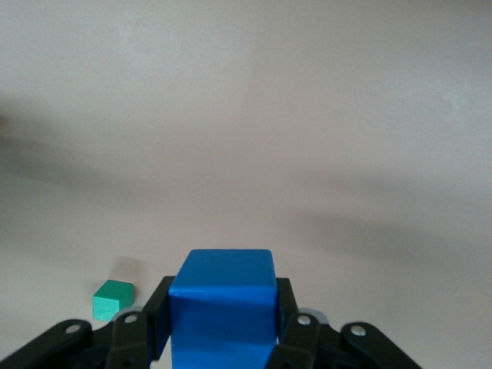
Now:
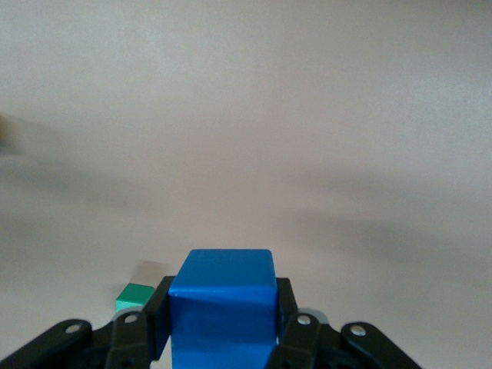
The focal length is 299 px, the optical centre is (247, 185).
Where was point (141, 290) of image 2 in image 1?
[120, 287]
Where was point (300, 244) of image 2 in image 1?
[277, 241]
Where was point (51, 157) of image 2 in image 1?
[27, 153]
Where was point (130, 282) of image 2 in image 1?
[109, 279]
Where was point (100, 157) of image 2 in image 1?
[76, 154]
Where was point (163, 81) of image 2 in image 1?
[137, 76]
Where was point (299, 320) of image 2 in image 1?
on the gripper
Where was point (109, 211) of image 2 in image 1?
[86, 207]
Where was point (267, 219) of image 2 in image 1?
[243, 216]
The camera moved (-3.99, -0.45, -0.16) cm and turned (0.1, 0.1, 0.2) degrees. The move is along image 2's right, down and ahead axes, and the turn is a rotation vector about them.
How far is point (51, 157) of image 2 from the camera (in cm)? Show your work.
Same point in image 1: (27, 153)
Lens distortion: small
Without the rotation = (27, 153) rotated by (-0.1, -0.1, -0.2) degrees = (26, 154)
Shift in x = 26 - 51 = -25 px
Pixels from centre = 26 - 247 = -221 px
Depth = (focal length × move right - pixels from centre × move ahead) / shift = (299 × (-3.99) - (-221) × (-0.16)) / (-25) = (-1193.01 - 35.36) / (-25) = -1228.37 / (-25) = 49.1 cm
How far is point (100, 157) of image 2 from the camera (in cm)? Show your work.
Same point in image 1: (76, 154)
Lens distortion: small
Without the rotation = (76, 154) rotated by (-0.1, -0.1, -0.2) degrees = (75, 155)
Shift in x = 75 - 100 = -25 px
Pixels from centre = 75 - 247 = -172 px
Depth = (focal length × move right - pixels from centre × move ahead) / shift = (299 × (-3.99) - (-172) × (-0.16)) / (-25) = (-1193.01 - 27.52) / (-25) = -1220.53 / (-25) = 48.8 cm
